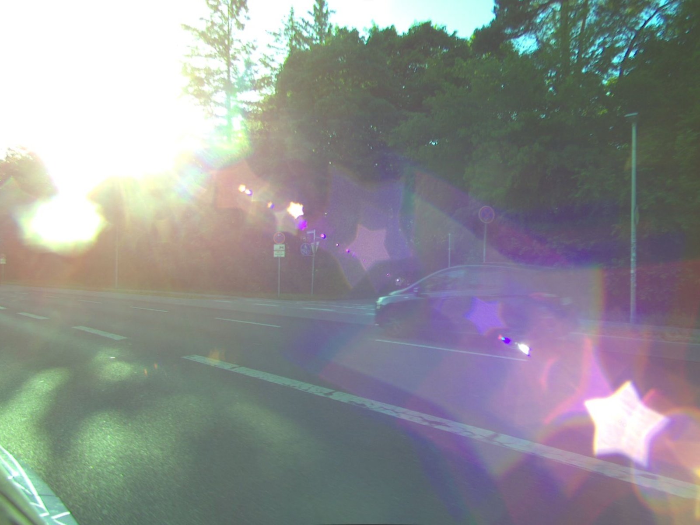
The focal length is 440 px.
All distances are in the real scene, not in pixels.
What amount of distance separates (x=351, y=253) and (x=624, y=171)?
16490 mm

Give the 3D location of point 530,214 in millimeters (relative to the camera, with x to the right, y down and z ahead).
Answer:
(6818, -1745, 16115)

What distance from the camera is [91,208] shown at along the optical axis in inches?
1567

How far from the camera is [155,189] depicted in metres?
34.3

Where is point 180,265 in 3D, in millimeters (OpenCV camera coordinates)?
(-11538, 210, 30388)

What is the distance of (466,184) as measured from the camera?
19.5 metres

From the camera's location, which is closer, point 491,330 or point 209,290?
point 491,330

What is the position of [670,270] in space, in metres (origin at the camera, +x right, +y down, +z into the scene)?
(9.28, 0.23, 12.19)

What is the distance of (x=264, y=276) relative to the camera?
26.2 metres

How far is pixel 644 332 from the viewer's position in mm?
5899

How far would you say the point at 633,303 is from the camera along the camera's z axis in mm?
5969

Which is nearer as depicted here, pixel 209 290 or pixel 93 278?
pixel 209 290

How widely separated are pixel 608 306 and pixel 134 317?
13000 millimetres

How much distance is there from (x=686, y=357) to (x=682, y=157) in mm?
8829

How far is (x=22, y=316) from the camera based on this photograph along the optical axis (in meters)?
14.9

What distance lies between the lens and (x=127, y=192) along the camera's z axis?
36.7 metres

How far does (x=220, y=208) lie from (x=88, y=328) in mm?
18945

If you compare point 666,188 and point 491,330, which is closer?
point 491,330

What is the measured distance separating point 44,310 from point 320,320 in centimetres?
1169

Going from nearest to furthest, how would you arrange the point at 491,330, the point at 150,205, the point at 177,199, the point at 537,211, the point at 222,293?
the point at 491,330 → the point at 537,211 → the point at 222,293 → the point at 177,199 → the point at 150,205

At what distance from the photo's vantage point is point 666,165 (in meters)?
13.6

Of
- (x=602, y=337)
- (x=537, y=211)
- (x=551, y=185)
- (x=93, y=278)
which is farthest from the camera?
(x=93, y=278)

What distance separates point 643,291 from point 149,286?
35.7m
